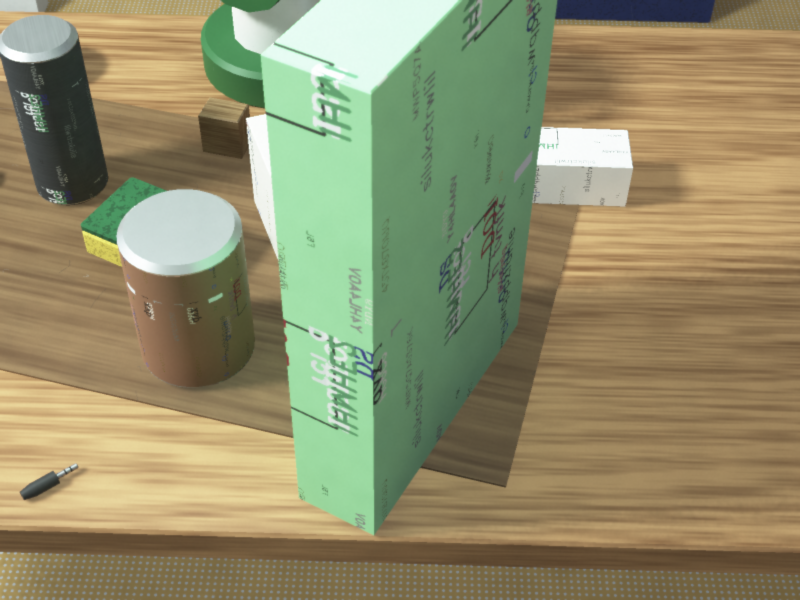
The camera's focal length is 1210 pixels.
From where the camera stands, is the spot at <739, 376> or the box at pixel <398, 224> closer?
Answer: box at pixel <398, 224>
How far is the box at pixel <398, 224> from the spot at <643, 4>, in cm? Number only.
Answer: 172.4
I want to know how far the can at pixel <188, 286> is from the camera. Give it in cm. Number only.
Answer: 70.1
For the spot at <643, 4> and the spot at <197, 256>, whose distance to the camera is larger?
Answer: spot at <643, 4>
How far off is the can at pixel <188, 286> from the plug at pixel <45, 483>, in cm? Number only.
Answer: 14.5
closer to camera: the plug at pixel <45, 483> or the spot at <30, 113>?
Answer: plug at pixel <45, 483>
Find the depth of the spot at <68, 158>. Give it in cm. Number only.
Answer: 85.5
